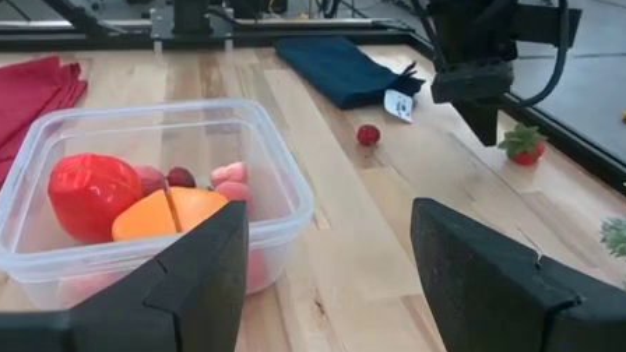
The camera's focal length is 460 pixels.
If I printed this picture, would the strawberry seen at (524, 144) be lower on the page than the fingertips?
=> No.
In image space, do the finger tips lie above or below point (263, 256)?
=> The finger tips appear above point (263, 256) in the 2D image.
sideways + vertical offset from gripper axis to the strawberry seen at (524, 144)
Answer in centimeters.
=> In the end effector's frame, pointing the fingers straight at the strawberry seen at (524, 144) calls for a shift of 21.7 centimeters right and 10.3 centimeters down.
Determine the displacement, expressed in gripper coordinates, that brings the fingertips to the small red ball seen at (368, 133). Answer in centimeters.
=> It's 6.9 centimeters right, 10.0 centimeters down and 33.2 centimeters forward.
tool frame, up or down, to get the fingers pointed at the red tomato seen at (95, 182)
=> In the gripper frame, pointing straight at the red tomato seen at (95, 182) requires the gripper to move down.
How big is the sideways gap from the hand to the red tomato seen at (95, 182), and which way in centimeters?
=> It's 13.5 centimeters left.
